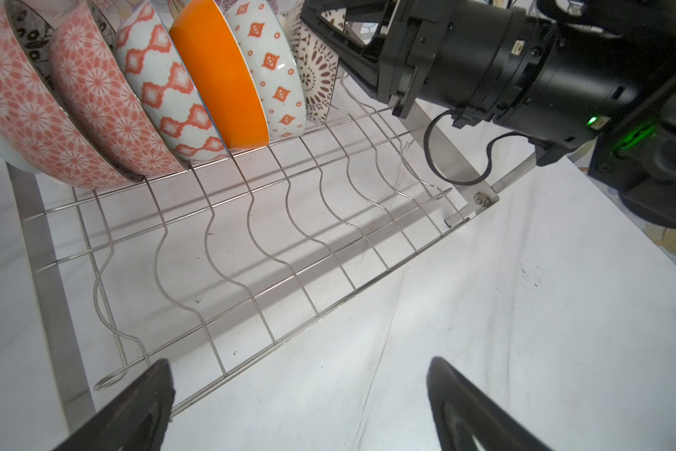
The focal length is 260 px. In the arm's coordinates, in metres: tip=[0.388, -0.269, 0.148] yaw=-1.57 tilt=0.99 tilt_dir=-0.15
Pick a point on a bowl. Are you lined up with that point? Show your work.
Bowl: pixel (200, 33)
Where the gripper would land if lowered vertically: (265, 376)
Error right in the picture: about -0.068 m
Error up in the picture: about 0.184 m
Picture right, in the arm's axes = (cos(yaw), sin(yaw)) = (cos(-1.57), sin(-1.57)) = (0.001, -1.000)
Picture up, in the arm's axes = (-sin(yaw), cos(yaw)) = (1.000, 0.001)
Move = error right * picture right + error up * picture up = -0.068 * (0.001, -1.000) + 0.184 * (1.000, 0.001) = (0.184, 0.068) m
Target = tip + move = (0.388, -0.269) + (0.184, 0.068) = (0.572, -0.201) m
Length of the move = sqrt(0.184^2 + 0.068^2) = 0.196 m
Lined up (within 0.02 m)? 0.196 >= 0.02, so no
